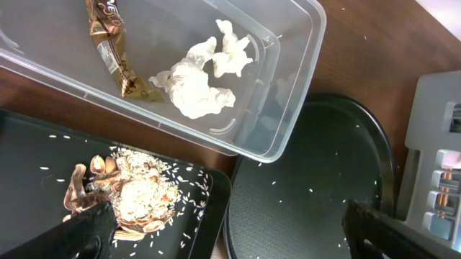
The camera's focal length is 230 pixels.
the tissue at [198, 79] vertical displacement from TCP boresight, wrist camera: up by 0.3 inches
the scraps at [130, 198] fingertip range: 8.3 inches
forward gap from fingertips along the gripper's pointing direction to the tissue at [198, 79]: 7.3 inches
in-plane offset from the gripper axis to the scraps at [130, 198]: left by 4.5 inches / down by 4.5 inches
